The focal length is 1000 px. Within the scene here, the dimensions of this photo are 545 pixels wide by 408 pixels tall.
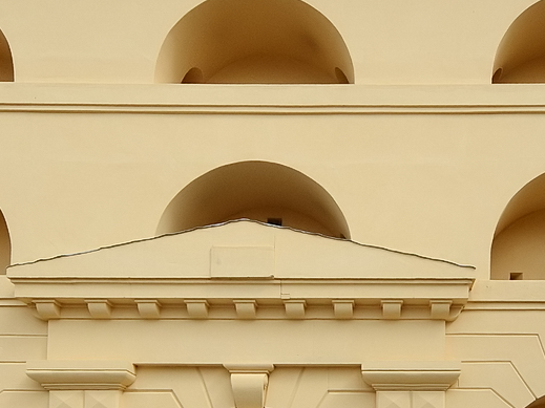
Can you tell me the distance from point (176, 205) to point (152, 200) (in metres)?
0.44

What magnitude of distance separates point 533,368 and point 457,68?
195 inches

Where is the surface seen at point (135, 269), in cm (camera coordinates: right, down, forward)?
(-196, 95, 1473)

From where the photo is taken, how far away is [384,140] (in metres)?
15.9

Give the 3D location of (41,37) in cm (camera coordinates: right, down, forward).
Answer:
(-375, -272, 1686)

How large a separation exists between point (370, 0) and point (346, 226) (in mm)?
3776

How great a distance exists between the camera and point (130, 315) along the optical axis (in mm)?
14968

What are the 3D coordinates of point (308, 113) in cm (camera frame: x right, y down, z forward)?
(58, -144, 1608)

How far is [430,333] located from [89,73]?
6935mm

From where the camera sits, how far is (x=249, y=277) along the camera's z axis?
1449cm

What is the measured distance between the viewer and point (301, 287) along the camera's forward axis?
1448 cm

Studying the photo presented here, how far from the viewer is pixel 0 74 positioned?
60.7 feet

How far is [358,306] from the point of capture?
14.6 m

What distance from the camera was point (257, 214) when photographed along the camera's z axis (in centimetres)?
1806

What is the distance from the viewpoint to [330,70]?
59.0ft

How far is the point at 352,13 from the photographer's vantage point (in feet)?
54.0

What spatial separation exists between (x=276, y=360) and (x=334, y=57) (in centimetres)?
556

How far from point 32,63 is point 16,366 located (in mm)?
4929
